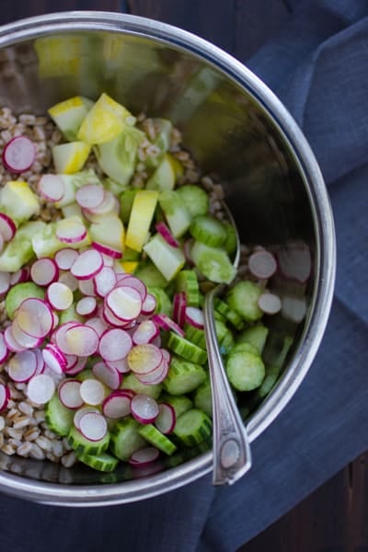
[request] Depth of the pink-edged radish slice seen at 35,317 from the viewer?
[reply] Approx. 32.1 inches
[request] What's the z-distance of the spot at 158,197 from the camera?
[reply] Approx. 34.3 inches
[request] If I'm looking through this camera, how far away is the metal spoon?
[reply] Approx. 29.7 inches
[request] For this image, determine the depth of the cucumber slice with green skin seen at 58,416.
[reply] Approx. 32.4 inches
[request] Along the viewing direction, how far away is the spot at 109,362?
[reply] Approx. 32.1 inches
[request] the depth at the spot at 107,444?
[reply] Approx. 32.0 inches
